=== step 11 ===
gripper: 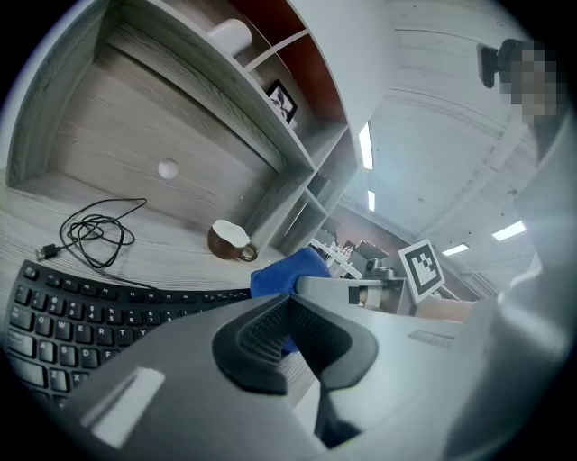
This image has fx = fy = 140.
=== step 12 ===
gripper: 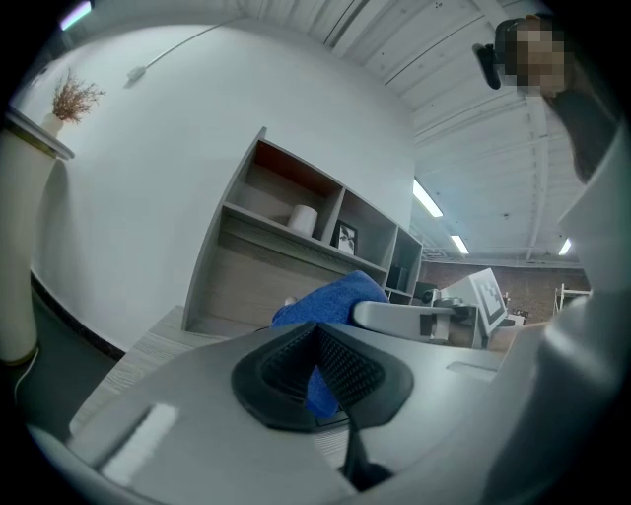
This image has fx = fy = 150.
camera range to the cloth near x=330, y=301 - 0.140 metres
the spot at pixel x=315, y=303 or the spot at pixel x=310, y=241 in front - The spot at pixel x=315, y=303
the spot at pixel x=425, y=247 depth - 4.211 metres
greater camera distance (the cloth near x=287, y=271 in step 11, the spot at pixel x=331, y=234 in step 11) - The spot at pixel x=331, y=234 in step 11
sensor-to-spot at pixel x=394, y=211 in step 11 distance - 3.567 metres
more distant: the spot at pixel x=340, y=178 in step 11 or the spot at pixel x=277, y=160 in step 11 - The spot at pixel x=340, y=178 in step 11
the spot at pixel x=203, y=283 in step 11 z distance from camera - 0.203 metres
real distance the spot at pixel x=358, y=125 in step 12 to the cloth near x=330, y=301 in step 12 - 1.050 metres
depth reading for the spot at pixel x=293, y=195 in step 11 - 0.412 metres
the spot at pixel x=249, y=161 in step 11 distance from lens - 0.383 metres
